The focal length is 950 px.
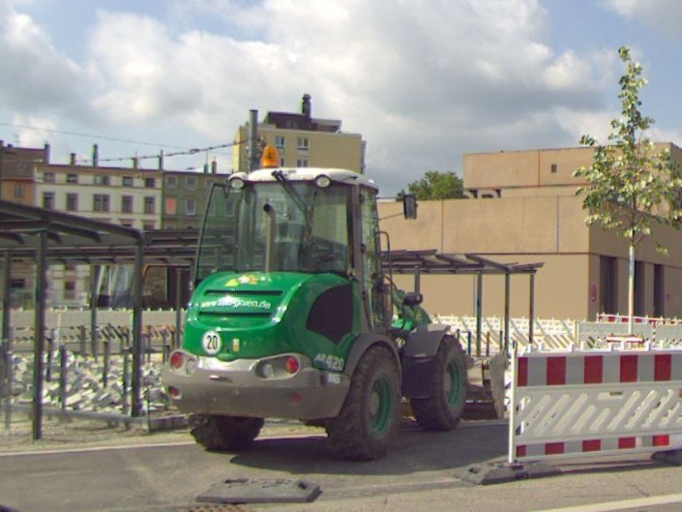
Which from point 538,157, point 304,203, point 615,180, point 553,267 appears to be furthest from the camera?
point 538,157

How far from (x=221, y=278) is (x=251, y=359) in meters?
0.81

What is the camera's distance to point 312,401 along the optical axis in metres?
8.50

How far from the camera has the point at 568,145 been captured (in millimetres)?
37915

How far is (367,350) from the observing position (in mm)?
9037

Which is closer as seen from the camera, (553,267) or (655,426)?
(655,426)

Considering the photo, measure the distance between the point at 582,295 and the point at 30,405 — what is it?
63.7 ft

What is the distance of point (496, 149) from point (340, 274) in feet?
104

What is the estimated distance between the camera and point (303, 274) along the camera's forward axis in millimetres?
8742

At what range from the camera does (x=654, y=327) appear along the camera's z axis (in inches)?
975

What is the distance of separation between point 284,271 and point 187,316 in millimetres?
928

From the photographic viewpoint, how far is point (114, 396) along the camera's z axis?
1444cm

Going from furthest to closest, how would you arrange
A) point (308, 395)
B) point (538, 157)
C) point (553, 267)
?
point (538, 157) > point (553, 267) > point (308, 395)

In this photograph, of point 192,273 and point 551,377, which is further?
point 192,273

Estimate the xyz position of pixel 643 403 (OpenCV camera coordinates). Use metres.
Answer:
(4.13, 1.94, 12.54)

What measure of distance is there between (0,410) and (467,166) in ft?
98.8

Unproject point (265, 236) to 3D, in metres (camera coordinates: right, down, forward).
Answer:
(-0.68, -0.17, 9.18)

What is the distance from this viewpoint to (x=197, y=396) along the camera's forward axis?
8739 millimetres

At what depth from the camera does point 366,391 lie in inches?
358

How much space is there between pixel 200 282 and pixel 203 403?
41.5 inches

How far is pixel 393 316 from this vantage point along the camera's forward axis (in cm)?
1182

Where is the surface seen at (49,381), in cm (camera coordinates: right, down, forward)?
(-426, 182, 1519)

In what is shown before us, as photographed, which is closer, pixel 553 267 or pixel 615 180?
pixel 615 180
